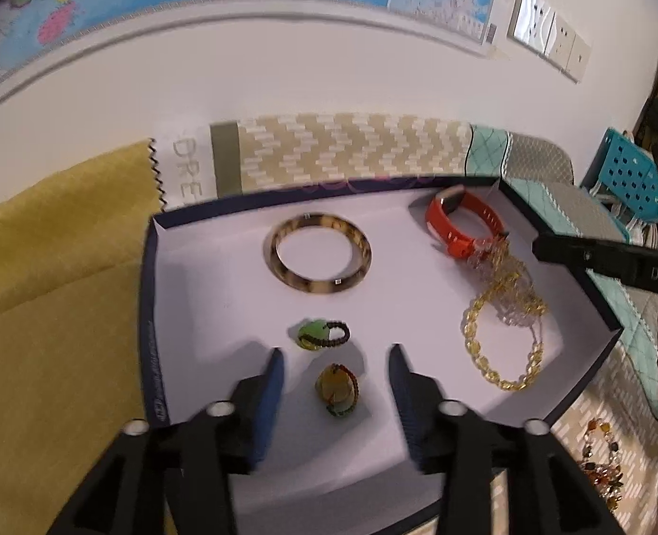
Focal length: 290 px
further back: point (164, 178) or point (299, 395) ... point (164, 178)
point (520, 409) depth from viewpoint ... 5 inches
point (388, 396) observed depth ... 5 inches
lens-to-point (314, 67) distance ... 8 inches
distance camera to point (254, 421) ... 3 inches
point (241, 126) z-depth ... 8 inches
distance point (241, 126) to point (164, 178) ... 3 inches
